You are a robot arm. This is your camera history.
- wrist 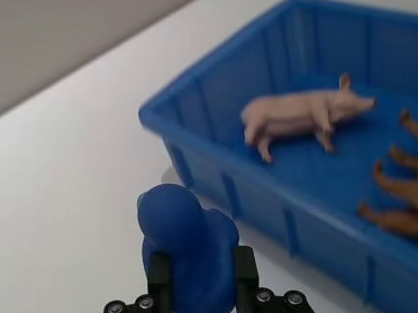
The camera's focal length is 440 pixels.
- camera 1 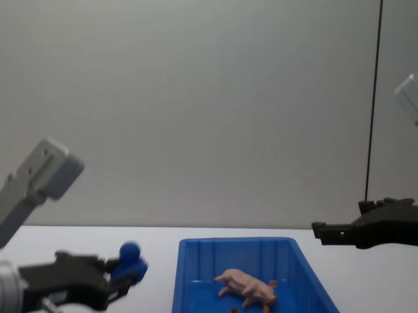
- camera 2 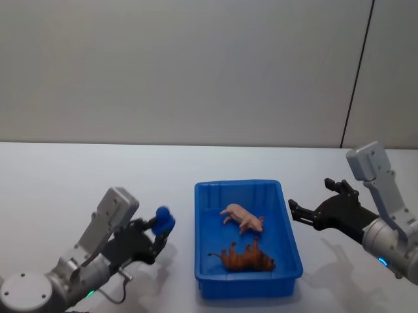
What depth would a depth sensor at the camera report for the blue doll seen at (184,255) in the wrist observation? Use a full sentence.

In camera coordinates, the blue doll seen at (184,255) in the wrist observation has a depth of 6.9 in.

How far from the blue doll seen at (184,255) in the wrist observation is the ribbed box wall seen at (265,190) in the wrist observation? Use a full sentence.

The blue doll seen at (184,255) in the wrist observation lies at a distance from the ribbed box wall seen at (265,190) in the wrist observation of about 2.4 in.

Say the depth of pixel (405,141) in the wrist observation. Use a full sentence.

The camera's distance to pixel (405,141) in the wrist observation comes out to 12.3 in.

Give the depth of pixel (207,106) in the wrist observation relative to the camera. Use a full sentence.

The distance from the camera to pixel (207,106) in the wrist observation is 12.6 in.

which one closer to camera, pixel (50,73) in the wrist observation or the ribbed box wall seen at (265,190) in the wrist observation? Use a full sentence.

Checking pixel (50,73) in the wrist observation against the ribbed box wall seen at (265,190) in the wrist observation, the one with less depth is the ribbed box wall seen at (265,190) in the wrist observation.

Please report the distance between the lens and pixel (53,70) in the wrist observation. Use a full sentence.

The camera is separated from pixel (53,70) in the wrist observation by 18.9 in.

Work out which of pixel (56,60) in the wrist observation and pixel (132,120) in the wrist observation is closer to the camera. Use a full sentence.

For pixel (56,60) in the wrist observation versus pixel (132,120) in the wrist observation, closer to the camera is pixel (132,120) in the wrist observation.

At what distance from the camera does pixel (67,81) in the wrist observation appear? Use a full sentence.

Along the camera's viewing axis, pixel (67,81) in the wrist observation is 18.8 in out.

